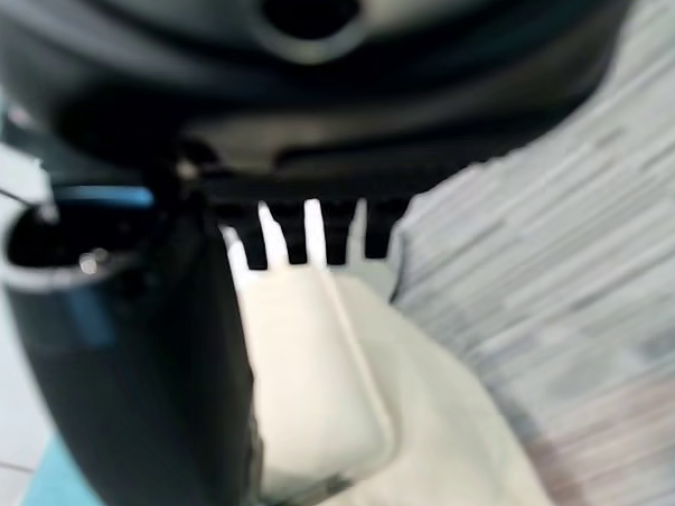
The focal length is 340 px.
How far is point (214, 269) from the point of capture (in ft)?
0.243

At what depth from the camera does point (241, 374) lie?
0.085 metres

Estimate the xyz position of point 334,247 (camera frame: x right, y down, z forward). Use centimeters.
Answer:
(-0.2, -0.2, 14.3)

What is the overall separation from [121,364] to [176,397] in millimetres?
14

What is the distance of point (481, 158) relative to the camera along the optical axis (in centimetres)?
6.4

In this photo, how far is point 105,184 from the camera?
0.202 ft

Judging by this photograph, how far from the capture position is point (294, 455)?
25.4cm

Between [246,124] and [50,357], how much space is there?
5.2 centimetres

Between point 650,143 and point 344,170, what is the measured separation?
81.2cm

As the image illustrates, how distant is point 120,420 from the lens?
6.3 cm

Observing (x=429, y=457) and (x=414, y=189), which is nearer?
(x=414, y=189)

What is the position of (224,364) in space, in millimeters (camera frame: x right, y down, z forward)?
(-27, 26, 77)

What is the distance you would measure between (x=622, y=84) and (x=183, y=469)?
99.7 cm

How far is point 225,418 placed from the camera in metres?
0.079

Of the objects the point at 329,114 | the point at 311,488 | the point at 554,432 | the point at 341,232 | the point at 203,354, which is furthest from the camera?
the point at 554,432

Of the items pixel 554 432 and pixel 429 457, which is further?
pixel 554 432

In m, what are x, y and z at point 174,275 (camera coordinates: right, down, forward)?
(-0.031, 0.004, 0.062)

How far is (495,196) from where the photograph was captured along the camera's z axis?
825 millimetres

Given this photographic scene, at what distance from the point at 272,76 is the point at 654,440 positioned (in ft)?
2.000

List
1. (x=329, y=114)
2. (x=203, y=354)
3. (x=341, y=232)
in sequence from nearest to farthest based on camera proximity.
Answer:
(x=329, y=114), (x=203, y=354), (x=341, y=232)

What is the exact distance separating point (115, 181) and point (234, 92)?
32 millimetres

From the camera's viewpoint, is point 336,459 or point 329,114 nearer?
point 329,114

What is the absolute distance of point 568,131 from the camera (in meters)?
0.772
